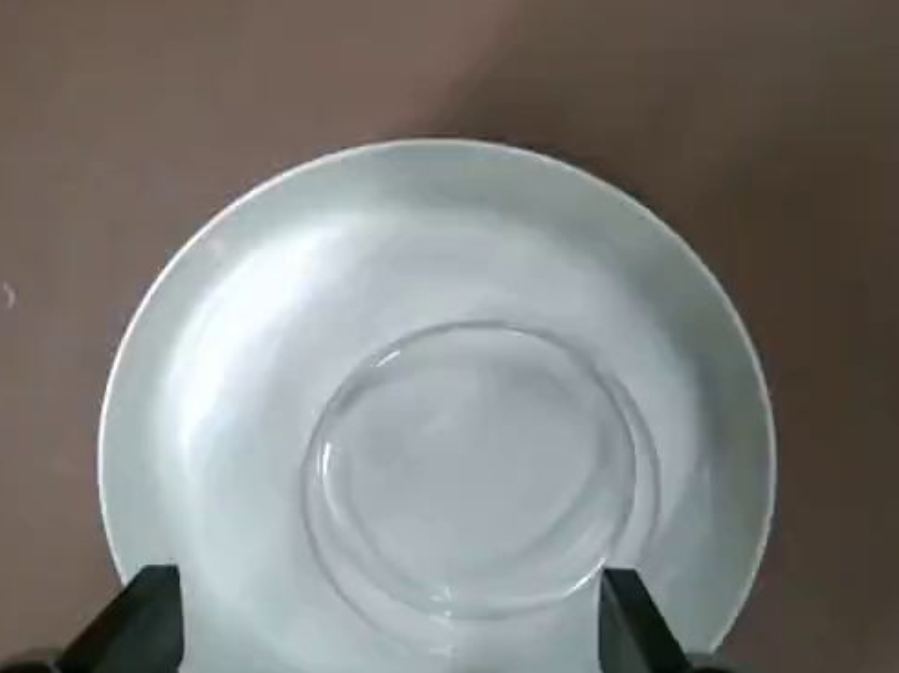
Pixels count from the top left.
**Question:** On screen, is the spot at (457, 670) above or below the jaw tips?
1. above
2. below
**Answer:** 2. below

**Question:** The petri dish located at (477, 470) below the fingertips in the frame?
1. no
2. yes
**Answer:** 1. no

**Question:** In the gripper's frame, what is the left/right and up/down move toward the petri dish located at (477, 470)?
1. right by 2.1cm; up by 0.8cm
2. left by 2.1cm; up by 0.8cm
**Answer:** 1. right by 2.1cm; up by 0.8cm

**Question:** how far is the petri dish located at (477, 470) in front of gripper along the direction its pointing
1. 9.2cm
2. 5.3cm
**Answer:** 2. 5.3cm

